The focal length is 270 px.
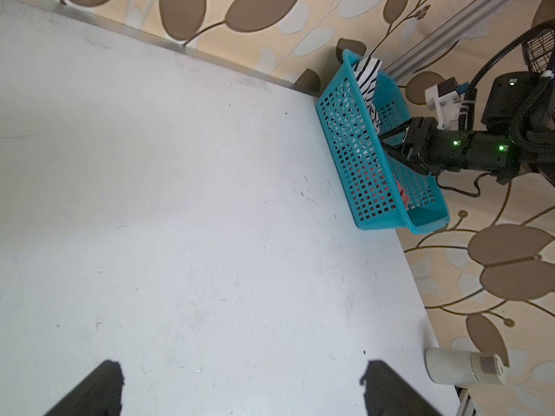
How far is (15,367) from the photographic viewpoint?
166mm

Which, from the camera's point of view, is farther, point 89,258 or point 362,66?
point 362,66

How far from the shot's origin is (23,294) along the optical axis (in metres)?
0.182

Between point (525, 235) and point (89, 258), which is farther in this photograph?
point (525, 235)

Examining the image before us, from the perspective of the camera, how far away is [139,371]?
220 millimetres

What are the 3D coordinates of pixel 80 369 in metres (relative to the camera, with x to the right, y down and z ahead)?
(-0.157, 0.120, 0.192)

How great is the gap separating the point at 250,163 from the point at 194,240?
0.158 m

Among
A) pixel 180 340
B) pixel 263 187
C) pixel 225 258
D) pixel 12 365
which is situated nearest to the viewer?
pixel 12 365

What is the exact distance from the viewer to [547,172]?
1.309ft

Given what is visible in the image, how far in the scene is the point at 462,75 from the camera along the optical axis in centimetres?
66.3

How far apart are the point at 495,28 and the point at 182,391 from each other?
817 mm

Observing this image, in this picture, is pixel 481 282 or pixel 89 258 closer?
pixel 89 258

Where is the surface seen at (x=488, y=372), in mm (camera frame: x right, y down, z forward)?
(368, 274, 519)

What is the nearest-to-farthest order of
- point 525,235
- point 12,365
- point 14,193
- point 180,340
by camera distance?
1. point 12,365
2. point 14,193
3. point 180,340
4. point 525,235

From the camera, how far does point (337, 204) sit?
55.2 cm

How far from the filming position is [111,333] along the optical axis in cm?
21.4

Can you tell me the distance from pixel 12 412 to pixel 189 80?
37.7 cm

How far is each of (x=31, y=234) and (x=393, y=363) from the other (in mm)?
560

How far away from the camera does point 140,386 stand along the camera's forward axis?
21.7 centimetres

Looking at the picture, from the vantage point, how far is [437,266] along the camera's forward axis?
2.343ft

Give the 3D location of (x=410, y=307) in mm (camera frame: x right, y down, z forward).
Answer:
(282, 203, 620)

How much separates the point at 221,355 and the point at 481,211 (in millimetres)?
641

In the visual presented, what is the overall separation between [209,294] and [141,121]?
20.4 centimetres
